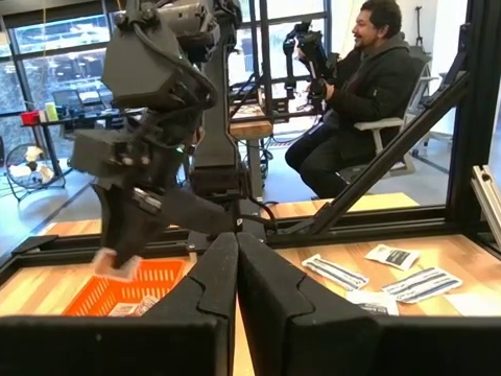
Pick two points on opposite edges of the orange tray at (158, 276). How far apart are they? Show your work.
True size ~ 14.5 cm
Edge pixels: (68, 305), (183, 269)
Size in pixels = sqrt((183 - 68)**2 + (305 - 269)**2) = 121 px
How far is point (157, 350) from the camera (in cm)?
3.6
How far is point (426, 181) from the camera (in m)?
2.779
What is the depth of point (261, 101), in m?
2.125
